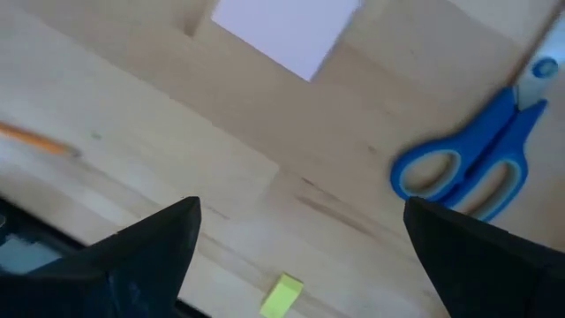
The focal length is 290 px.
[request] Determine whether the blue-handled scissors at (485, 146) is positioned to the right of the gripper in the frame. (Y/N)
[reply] Y
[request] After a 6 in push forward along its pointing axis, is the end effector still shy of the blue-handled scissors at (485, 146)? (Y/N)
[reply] N
